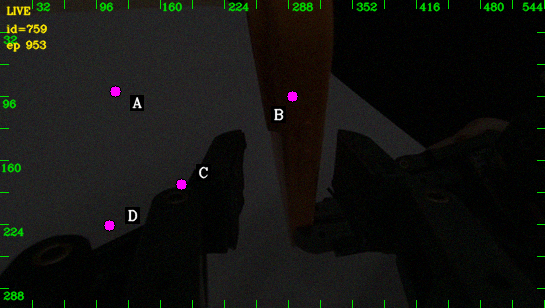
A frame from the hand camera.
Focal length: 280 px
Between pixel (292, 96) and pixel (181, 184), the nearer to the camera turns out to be pixel (292, 96).
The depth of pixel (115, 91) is 287 mm.
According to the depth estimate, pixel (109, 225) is 205 mm from the camera.
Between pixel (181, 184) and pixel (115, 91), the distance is 128 mm.
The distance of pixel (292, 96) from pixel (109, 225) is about 198 mm.
